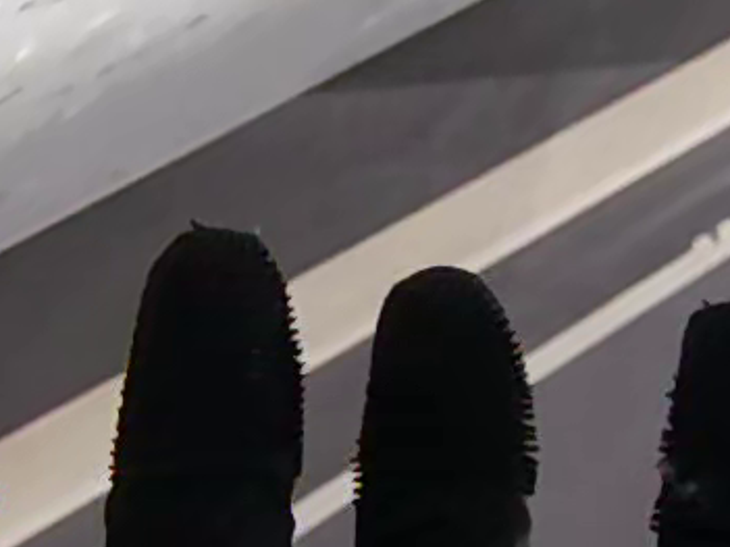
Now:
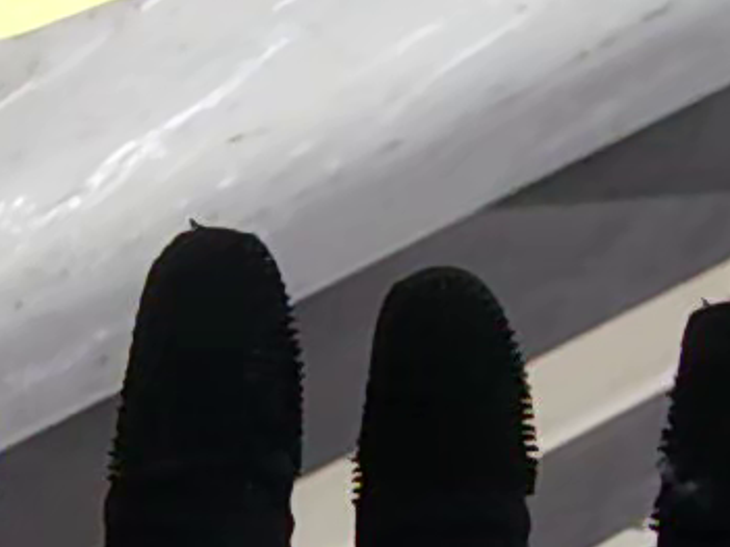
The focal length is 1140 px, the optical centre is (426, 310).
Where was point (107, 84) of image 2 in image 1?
out of view
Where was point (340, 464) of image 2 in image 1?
hidden
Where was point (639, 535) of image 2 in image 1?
hidden
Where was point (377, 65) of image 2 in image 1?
out of view
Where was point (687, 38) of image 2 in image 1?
out of view
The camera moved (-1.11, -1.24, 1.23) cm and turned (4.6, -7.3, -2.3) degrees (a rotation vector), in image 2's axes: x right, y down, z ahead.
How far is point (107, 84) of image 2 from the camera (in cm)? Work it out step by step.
In image 1: out of view, so can't triangulate
Estimated depth ≈ 21.3 cm
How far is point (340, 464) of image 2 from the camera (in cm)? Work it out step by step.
In image 1: hidden, so can't triangulate
Estimated depth ≈ 48.4 cm
